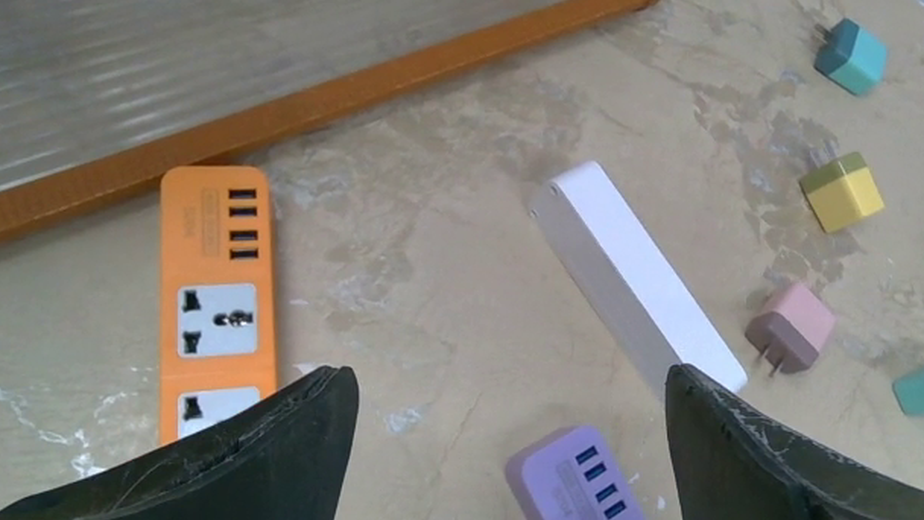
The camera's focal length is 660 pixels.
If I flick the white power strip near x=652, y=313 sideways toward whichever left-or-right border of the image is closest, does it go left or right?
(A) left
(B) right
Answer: (B) right
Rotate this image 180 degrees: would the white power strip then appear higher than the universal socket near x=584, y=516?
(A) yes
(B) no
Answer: (B) no
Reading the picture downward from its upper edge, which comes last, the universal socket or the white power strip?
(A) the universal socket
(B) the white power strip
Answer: (A) the universal socket
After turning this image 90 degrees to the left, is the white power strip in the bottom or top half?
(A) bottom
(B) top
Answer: (B) top
